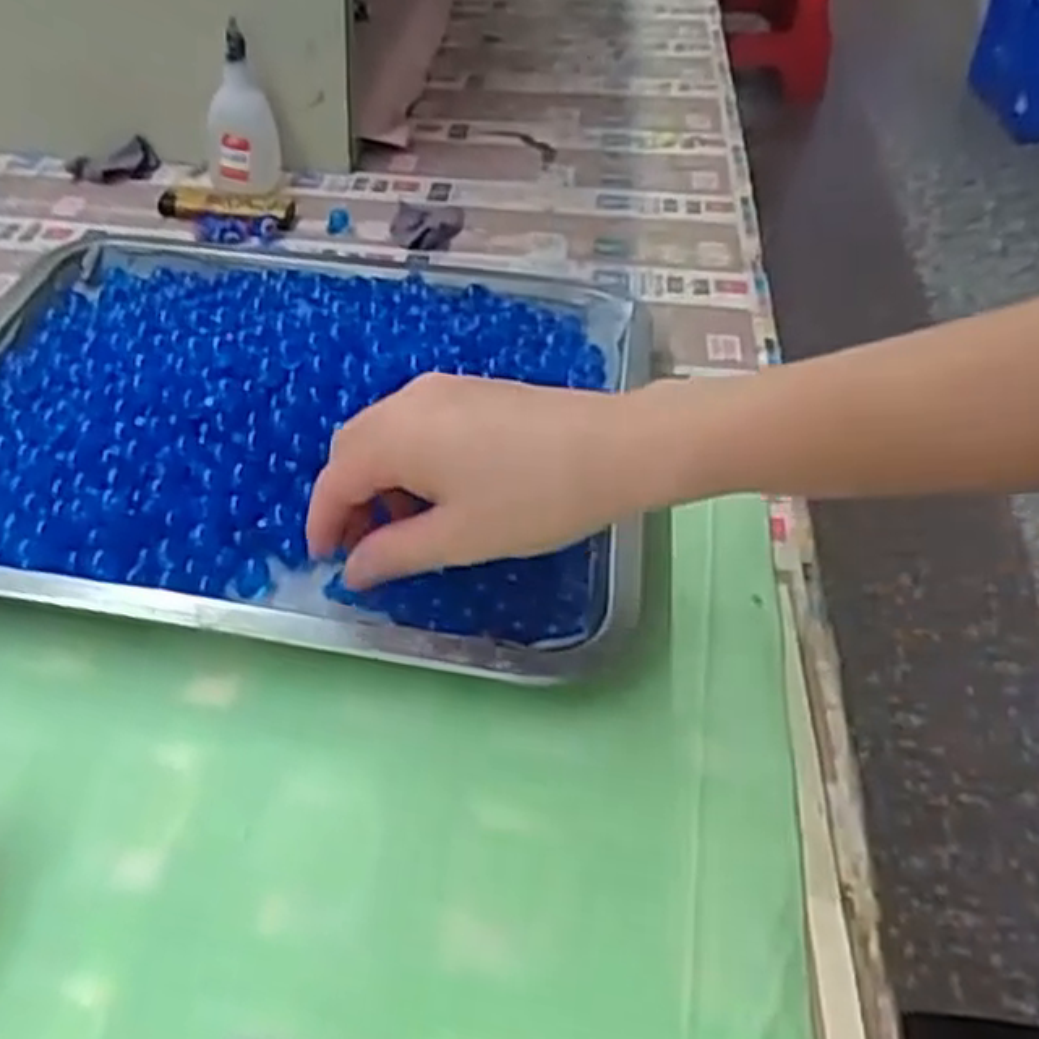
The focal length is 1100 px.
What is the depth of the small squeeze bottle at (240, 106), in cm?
65.8
